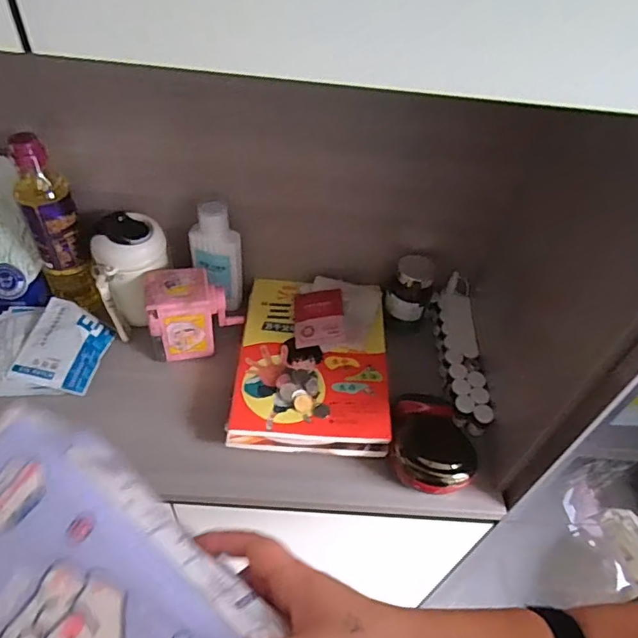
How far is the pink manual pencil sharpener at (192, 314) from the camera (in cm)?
60.0
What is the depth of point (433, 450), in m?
0.534
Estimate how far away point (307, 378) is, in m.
0.594
